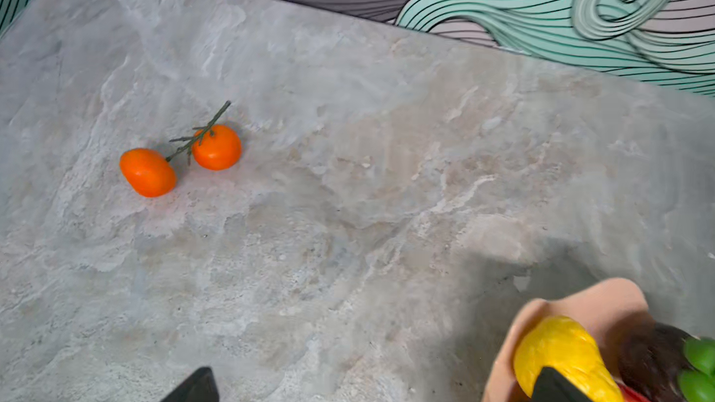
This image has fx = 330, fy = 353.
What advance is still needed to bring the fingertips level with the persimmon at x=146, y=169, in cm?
About 18.9 cm.
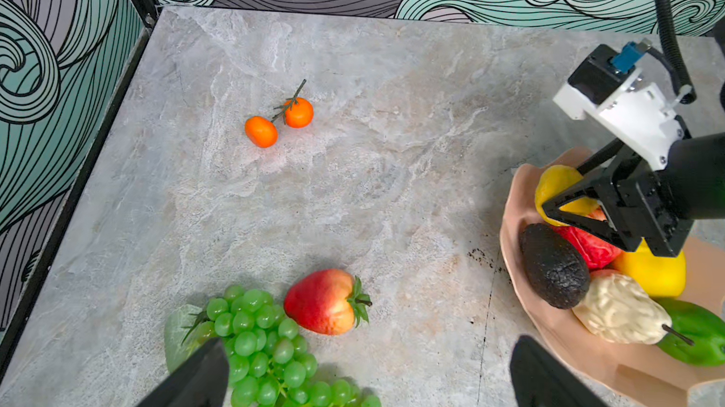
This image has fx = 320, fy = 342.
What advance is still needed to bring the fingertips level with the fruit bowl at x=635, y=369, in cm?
About 13.2 cm.
